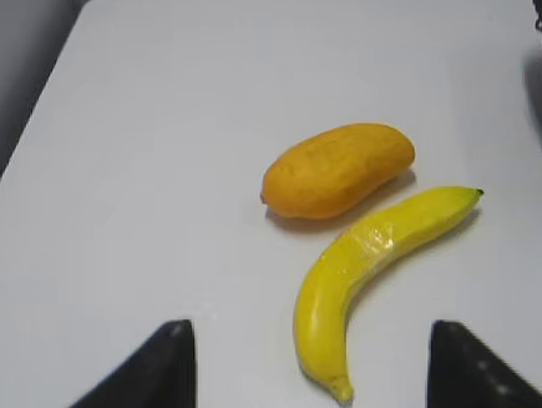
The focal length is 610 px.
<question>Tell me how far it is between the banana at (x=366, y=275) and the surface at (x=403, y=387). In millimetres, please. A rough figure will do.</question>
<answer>72 mm</answer>
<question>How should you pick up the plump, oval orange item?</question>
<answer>Close your fingers gently across its narrow middle so it doesn't roll or get squashed.</answer>
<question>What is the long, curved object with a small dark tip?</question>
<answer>A banana</answer>
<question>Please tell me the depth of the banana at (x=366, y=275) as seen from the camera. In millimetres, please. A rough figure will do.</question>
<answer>392 mm</answer>
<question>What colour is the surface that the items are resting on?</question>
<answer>The surface is white.</answer>
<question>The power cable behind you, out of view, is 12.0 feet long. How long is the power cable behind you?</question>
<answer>12.0 feet</answer>
